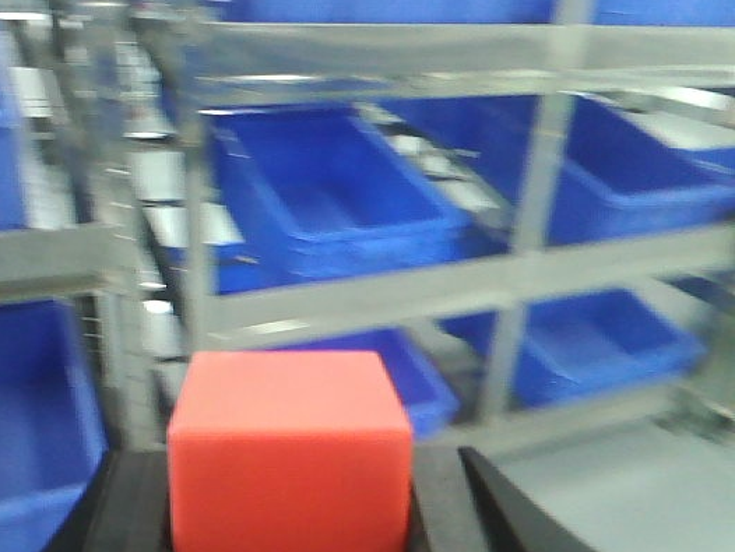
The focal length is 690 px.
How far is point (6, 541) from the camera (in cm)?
108.6
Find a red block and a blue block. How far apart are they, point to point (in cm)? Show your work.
Red block: pixel (292, 440), depth: about 9.1 cm
Blue block: pixel (429, 401), depth: about 143.6 cm
Difference across the image: about 34.1 cm
Depth difference = 143.6 - 9.1 = 134.5 cm
Straight-line distance = sqrt(difference across the image^2 + depth difference^2) = sqrt(34.1^2 + 134.5^2) = 138.8 cm
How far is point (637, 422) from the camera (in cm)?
171.5
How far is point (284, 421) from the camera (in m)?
0.093
